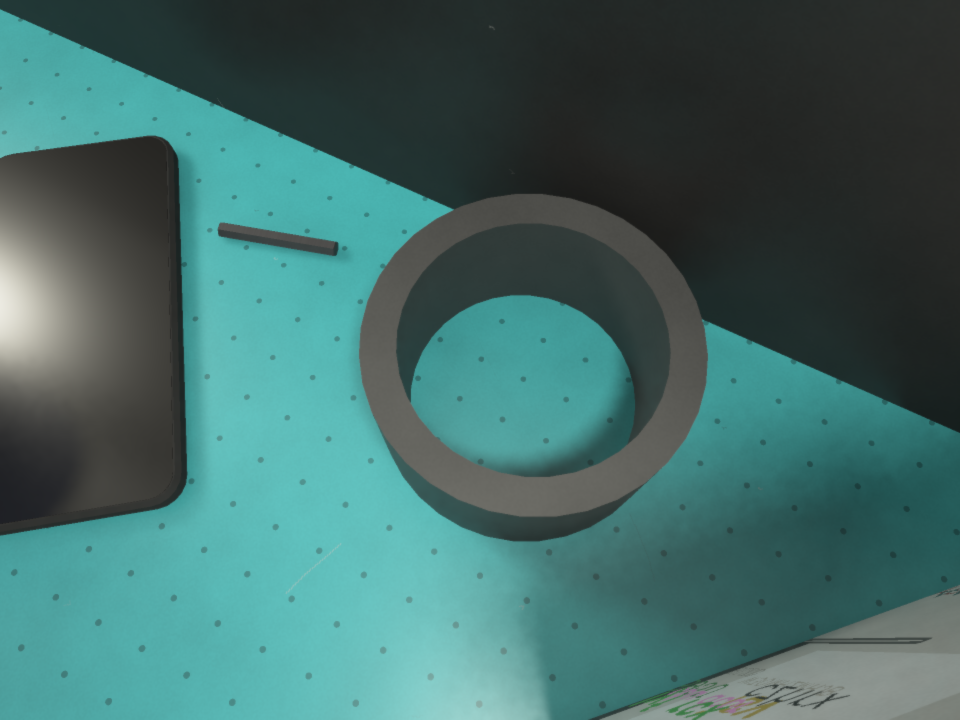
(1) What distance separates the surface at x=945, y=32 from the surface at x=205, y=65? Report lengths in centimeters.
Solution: 23.5 centimetres or so.
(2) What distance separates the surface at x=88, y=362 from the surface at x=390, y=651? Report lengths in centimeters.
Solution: 13.6 centimetres or so.
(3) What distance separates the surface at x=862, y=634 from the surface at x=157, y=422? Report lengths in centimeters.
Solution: 21.7 centimetres or so.
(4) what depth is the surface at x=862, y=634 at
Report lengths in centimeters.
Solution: Roughly 19.5 centimetres from the viewpoint.
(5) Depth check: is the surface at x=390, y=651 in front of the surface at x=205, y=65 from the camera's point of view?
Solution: Yep
